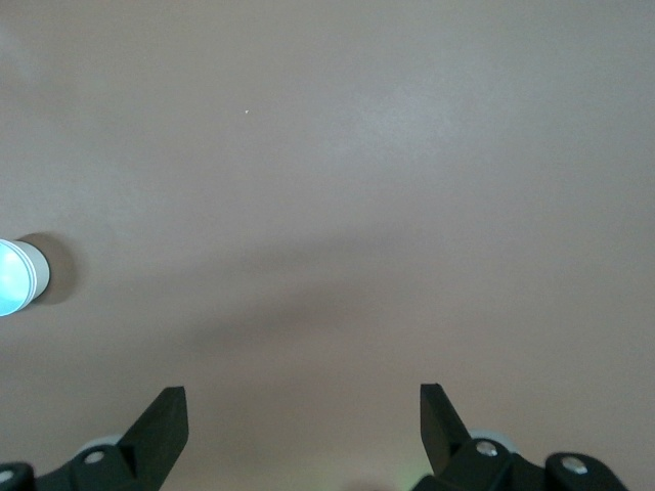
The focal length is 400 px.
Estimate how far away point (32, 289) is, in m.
0.604
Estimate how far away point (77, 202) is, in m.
0.637
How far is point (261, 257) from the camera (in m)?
0.633
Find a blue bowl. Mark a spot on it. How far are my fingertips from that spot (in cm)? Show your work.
Where the fingertips would meet: at (304, 391), depth ≈ 16.4 cm
Blue bowl: at (12, 278), depth ≈ 58.3 cm
Forward = object depth - fingertip depth = 58.3 - 16.4 = 41.9 cm
Right of the fingertips ≈ -46.1 cm
Down from the fingertips ≈ -1.3 cm
Distance = √(forward² + right² + down²) = √(41.9² + (-46.1)² + (-1.3)²) = 62.3 cm
